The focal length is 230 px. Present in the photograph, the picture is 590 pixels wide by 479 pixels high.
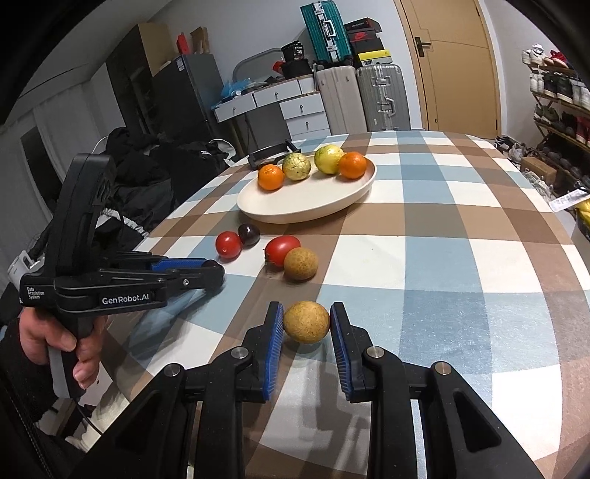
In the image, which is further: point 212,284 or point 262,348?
point 212,284

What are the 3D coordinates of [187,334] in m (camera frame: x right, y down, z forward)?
(-0.107, 0.072, 0.176)

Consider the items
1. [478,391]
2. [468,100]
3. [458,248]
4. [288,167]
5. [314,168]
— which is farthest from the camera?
[468,100]

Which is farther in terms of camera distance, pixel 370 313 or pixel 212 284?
pixel 212 284

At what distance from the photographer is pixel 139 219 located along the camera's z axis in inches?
23.86

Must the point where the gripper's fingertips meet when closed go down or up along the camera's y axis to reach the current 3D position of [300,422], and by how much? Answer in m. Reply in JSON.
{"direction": "down", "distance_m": 0.061}

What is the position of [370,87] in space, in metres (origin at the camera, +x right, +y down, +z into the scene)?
(0.481, -1.245, 1.286)

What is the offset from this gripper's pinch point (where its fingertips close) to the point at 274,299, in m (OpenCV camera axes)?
(-0.027, 0.000, 0.056)

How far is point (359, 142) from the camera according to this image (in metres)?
0.47

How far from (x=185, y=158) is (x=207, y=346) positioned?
0.85m

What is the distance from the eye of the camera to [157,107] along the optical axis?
1779 millimetres

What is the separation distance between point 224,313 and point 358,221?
164 millimetres

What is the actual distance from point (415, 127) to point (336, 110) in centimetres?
92.6

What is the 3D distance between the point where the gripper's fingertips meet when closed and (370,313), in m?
0.05

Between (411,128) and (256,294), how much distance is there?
2372 mm

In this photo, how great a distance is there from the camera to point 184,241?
0.32 meters

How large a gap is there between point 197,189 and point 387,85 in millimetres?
1493

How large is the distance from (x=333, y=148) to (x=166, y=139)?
2669mm

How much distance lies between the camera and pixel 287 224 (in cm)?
26.8

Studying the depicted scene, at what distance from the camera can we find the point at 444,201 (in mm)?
226

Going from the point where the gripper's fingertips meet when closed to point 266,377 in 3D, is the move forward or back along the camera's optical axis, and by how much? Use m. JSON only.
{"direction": "back", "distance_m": 0.061}

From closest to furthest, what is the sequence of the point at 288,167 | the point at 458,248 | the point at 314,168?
the point at 458,248 < the point at 288,167 < the point at 314,168

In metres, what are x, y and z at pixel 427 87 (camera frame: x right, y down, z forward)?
(1.156, -1.600, 1.477)

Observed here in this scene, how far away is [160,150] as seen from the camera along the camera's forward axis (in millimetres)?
723

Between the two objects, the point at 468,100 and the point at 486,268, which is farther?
the point at 468,100

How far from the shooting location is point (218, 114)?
166.8 cm

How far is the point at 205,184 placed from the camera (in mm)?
794
